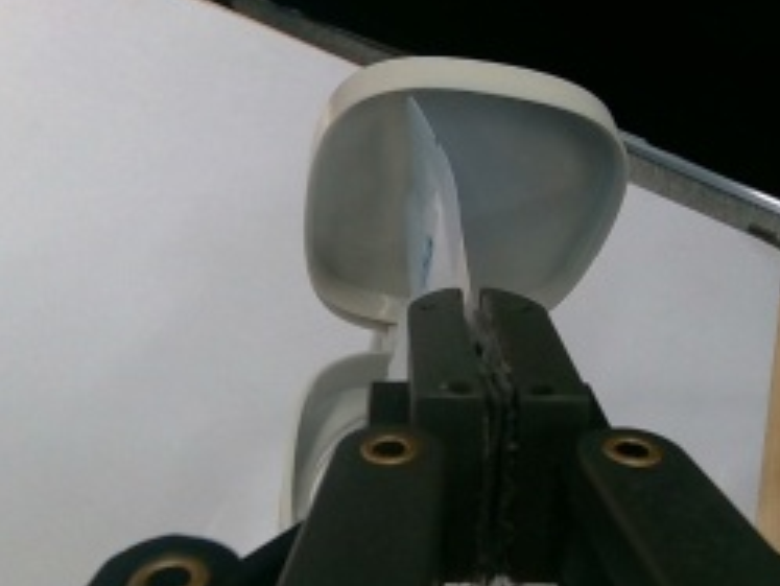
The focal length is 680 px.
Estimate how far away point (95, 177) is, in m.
0.342
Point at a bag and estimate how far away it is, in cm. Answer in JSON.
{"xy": [436, 208], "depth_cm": 14.8}
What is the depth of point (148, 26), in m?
0.418
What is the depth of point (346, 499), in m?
0.071
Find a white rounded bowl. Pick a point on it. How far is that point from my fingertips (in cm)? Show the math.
Where the fingertips would meet: pixel (486, 375), depth: about 11.2 cm
White rounded bowl: pixel (546, 177), depth: about 16.2 cm
Ahead = object depth - fingertip depth = 16.2 - 11.2 = 5.0 cm
Right of the fingertips: about 1.9 cm
Down from the fingertips: about -4.6 cm
Straight-line distance = sqrt(ahead^2 + right^2 + down^2) = sqrt(5.0^2 + 1.9^2 + (-4.6)^2) = 7.1 cm
